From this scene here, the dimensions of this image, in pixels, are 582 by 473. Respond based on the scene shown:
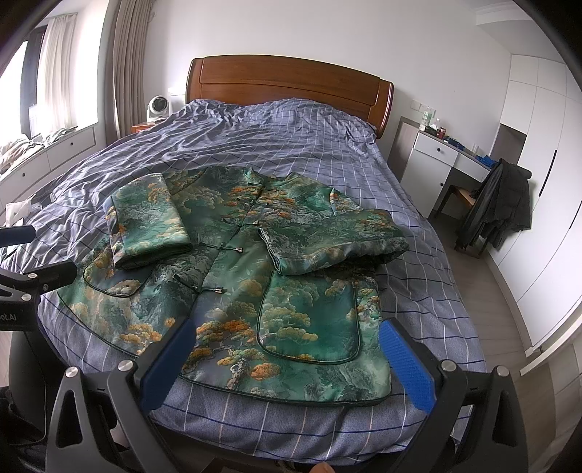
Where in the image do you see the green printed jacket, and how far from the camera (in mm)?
[255, 262], 357 mm

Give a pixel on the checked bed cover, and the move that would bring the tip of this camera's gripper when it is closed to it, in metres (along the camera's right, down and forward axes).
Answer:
(291,135), offset (0.035, -0.747, 1.121)

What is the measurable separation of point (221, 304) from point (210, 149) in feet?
2.538

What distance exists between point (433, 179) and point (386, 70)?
1094 millimetres

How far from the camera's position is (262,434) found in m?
0.203

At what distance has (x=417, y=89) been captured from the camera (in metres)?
1.432

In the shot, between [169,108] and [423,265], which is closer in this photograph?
[423,265]

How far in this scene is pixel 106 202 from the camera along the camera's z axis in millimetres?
376

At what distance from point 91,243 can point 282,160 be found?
0.704 metres

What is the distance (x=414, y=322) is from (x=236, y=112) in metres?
1.751

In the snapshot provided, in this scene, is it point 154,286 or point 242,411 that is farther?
point 154,286

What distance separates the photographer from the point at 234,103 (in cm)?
164.4

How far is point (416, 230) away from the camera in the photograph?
1.821 ft

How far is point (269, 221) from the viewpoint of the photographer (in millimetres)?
474

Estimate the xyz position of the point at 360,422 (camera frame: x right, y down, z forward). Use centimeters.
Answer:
(9.8, 22.3, 21.8)

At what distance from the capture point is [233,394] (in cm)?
23.0

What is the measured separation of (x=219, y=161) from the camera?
2.404 ft

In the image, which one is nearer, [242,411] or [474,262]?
[242,411]

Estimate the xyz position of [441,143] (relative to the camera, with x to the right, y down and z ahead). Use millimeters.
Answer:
(1248, -866, 1329)
